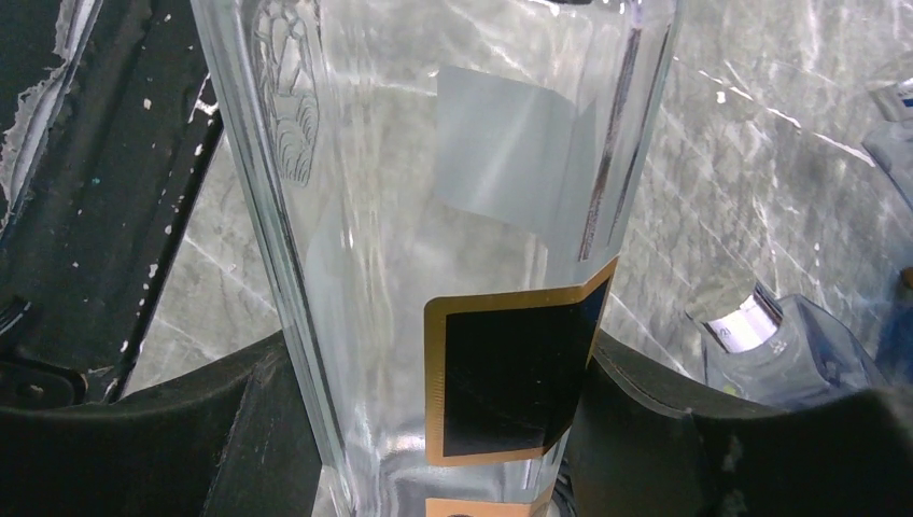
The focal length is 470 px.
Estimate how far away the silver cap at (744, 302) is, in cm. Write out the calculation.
Physical span ≈ 3.0 cm
Edge pixels: (712, 335), (763, 284)
Span in the image = sqrt((763 - 712)^2 + (335 - 284)^2) = 72 px
Distance from the camera = focal length * physical span / span in the image = 470 * 3.0 / 72 = 19.6 cm
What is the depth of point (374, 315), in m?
0.08
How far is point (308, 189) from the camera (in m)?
0.07
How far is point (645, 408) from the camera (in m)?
0.07
